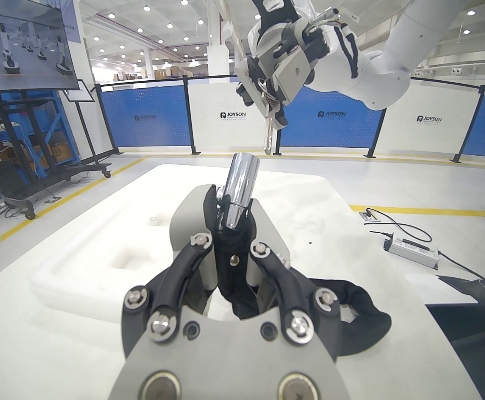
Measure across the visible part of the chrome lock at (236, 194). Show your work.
Real size ≈ 5.0 cm
Opposite edges: (227, 226), (249, 153)
Apparent size = √((249 − 227)² + (226 − 153)²) = 76 px
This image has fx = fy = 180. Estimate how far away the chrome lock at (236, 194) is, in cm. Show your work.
Depth = focal length × real size / apparent size = 180 × 5.0 / 76 = 11.8 cm
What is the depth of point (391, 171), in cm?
226.2
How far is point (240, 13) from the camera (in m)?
3.814
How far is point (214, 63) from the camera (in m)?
3.837
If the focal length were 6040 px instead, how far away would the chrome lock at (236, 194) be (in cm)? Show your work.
Depth = focal length × real size / apparent size = 6040 × 5.0 / 76 = 397.4 cm
